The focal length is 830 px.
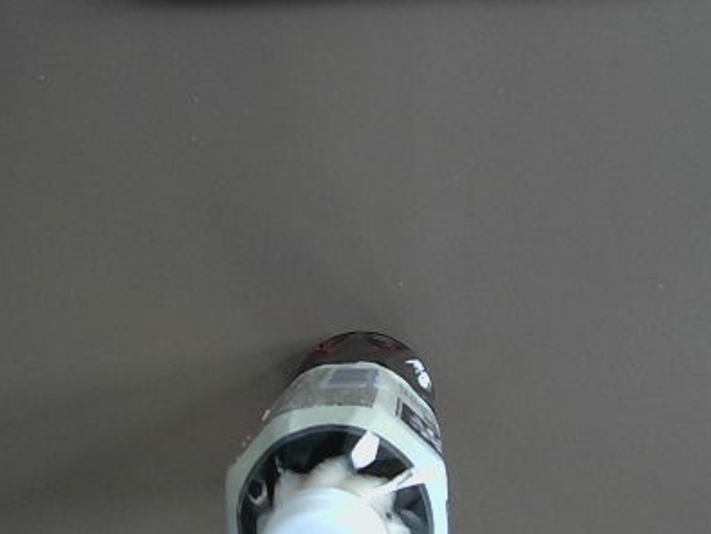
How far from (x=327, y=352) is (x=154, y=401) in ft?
0.306

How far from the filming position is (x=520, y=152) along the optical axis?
38.7cm

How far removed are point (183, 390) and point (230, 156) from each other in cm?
11.5

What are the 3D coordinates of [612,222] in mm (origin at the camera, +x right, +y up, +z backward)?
(115, 20, -386)

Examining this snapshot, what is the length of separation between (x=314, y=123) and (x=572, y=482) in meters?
0.204

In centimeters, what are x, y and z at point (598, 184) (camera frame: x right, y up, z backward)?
(10.9, 3.7, -38.6)

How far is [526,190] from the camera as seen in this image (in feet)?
1.271

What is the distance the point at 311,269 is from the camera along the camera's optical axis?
393mm

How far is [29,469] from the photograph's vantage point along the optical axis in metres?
0.402

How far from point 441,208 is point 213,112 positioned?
0.380ft

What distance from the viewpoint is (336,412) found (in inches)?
8.98

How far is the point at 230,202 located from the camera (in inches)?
15.48

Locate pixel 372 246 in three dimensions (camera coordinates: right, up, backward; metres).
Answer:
(0.008, 0.010, -0.391)

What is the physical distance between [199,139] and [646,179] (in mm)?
205

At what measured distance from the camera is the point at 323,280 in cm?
39.3

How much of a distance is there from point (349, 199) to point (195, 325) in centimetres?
9.5

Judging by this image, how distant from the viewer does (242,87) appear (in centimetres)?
39.1

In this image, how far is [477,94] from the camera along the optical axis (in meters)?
0.387
